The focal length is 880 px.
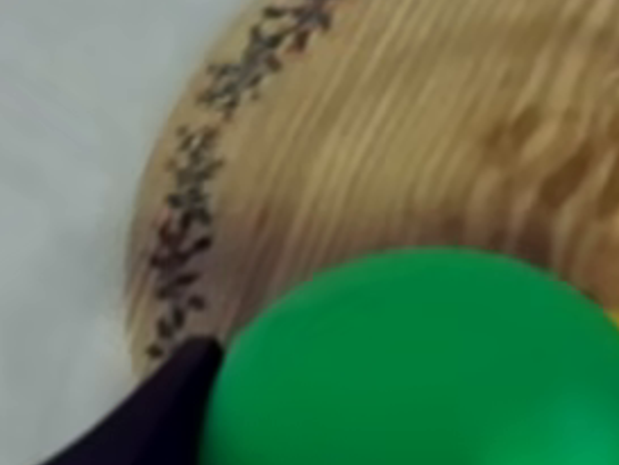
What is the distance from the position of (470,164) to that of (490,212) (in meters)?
0.020

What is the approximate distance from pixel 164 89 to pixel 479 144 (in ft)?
0.440

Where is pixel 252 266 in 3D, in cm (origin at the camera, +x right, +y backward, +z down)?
(-2.3, -35.1, 1.4)

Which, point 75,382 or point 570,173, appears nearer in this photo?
point 570,173

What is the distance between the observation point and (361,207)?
1.133 feet

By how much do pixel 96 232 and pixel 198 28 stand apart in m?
0.098

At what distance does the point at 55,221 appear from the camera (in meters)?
0.380

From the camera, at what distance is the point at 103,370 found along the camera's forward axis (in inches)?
14.80

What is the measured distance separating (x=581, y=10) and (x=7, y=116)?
0.833ft

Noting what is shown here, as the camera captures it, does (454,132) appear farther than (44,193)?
No

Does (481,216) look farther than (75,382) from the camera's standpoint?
No

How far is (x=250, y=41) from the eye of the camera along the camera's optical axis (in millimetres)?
343

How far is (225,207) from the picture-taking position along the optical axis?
1.150 feet

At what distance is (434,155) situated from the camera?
13.35 inches

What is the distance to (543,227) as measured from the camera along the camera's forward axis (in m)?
0.332

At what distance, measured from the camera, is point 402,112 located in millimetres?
340

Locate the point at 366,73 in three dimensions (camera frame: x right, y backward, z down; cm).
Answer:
(2.2, -34.0, -6.2)

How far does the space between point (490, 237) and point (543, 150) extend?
1.55 inches

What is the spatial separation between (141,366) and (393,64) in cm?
15.9

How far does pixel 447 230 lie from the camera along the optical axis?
1.115ft

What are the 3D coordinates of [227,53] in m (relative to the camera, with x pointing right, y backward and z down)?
(-0.033, -0.345, -0.071)
